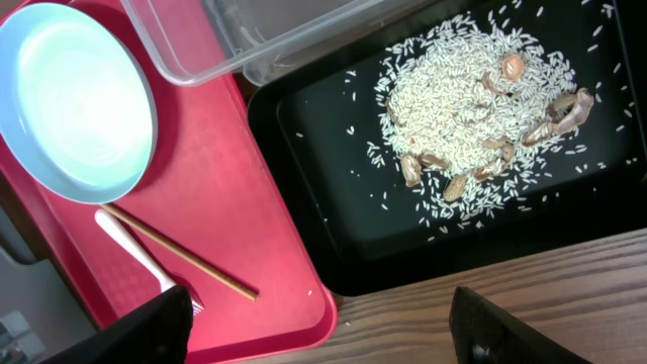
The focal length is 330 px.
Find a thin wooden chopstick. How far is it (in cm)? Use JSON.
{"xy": [108, 207], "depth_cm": 34.7}
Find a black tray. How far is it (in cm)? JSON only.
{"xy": [371, 252], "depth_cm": 30.2}
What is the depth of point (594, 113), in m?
0.231
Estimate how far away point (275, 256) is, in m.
0.326
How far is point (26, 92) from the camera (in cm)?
32.1
